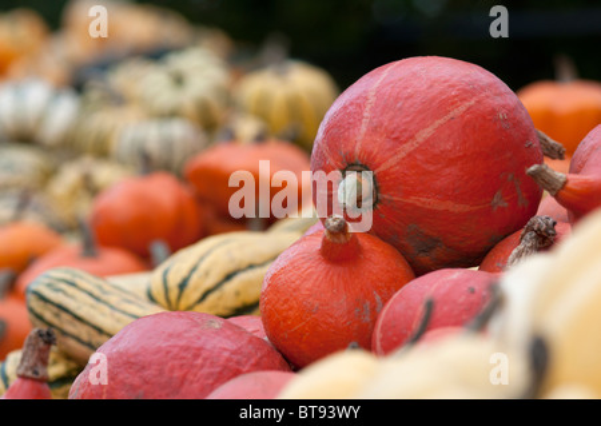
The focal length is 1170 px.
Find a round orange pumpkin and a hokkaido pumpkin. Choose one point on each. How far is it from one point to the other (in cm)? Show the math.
Round orange pumpkin: at (329, 291), depth: about 85.1 cm
Hokkaido pumpkin: at (429, 160), depth: about 87.8 cm
Gap across the image: about 12.2 cm
Depth gap = 87.8 - 85.1 = 2.7 cm
Distance = sqrt(gap across the image^2 + depth gap^2) = sqrt(12.2^2 + 2.7^2) = 12.5 cm
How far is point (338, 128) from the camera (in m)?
0.913
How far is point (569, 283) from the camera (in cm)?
64.8
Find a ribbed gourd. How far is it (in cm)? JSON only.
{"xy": [82, 310], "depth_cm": 115.0}
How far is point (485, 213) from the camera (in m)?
0.883
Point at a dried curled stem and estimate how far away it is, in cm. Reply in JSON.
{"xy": [533, 238], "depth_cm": 82.2}
